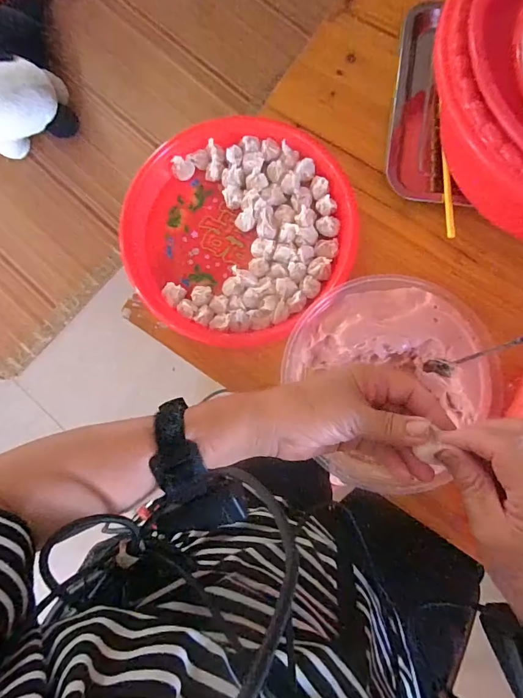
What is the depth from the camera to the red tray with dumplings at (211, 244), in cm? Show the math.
Edge pixels: (118, 232), (359, 232)
Physical size parallel to the image plane ~ 29.9 cm
Size in pixels = 359 - 118 = 241 px
Focal length ~ 410 px
Depth = focal length * physical size / size in pixels = 410 * 29.9 / 241 = 50.9 cm
